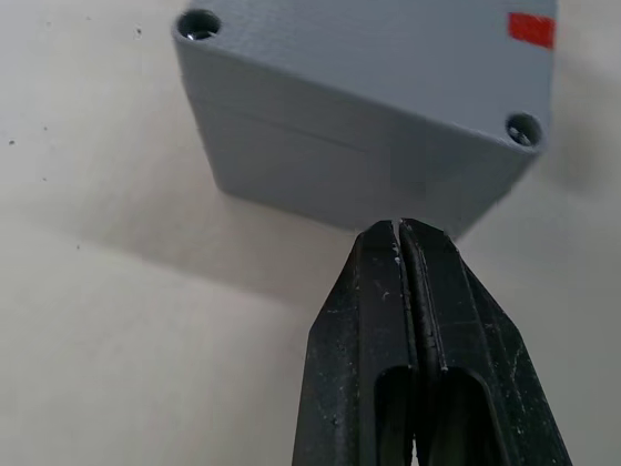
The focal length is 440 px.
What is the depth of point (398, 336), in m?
0.06
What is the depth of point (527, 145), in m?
0.08
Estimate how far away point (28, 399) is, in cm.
9.6
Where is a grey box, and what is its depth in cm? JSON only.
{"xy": [363, 89], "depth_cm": 7.8}
